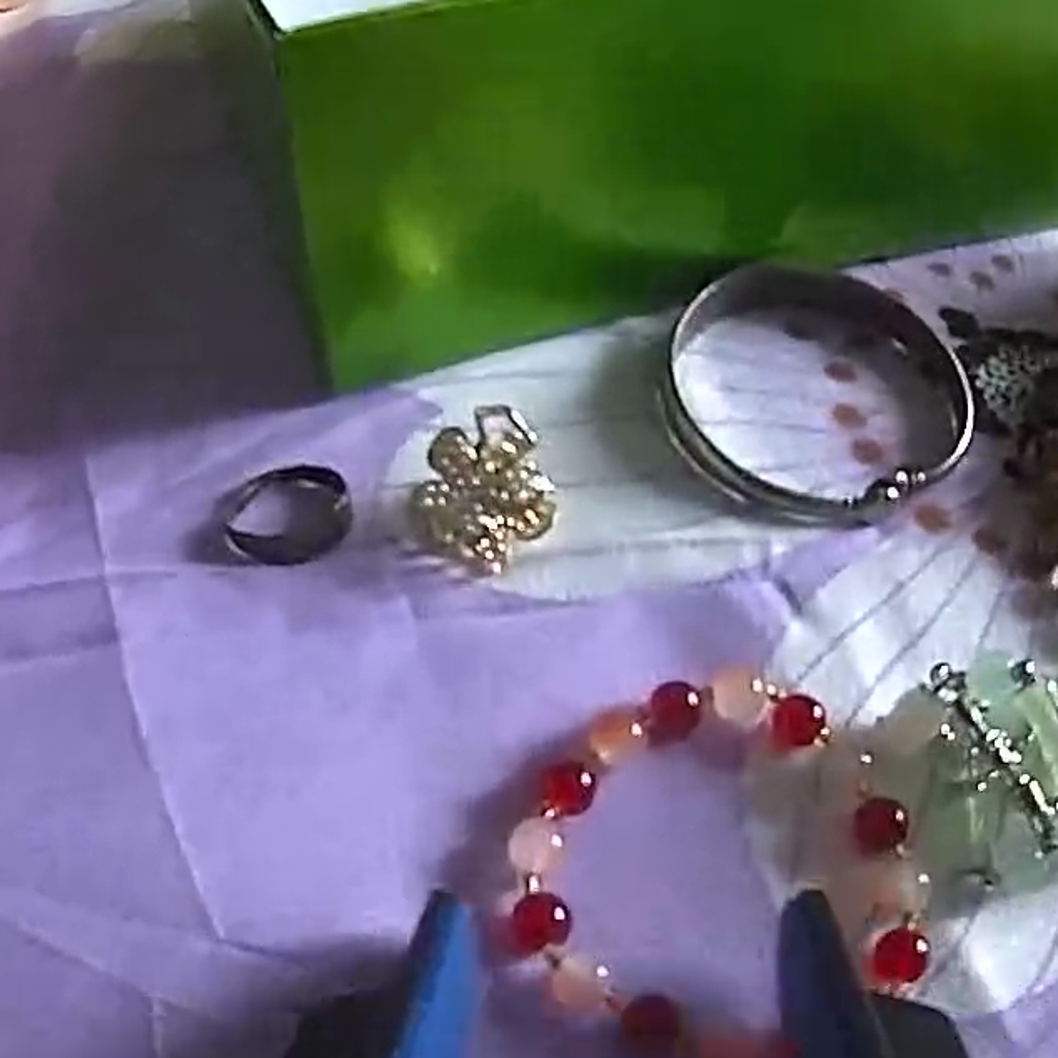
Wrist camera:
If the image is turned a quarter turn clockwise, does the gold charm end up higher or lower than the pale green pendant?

higher

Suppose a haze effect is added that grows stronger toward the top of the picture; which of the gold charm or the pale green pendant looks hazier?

the gold charm

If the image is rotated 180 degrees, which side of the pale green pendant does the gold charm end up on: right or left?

right

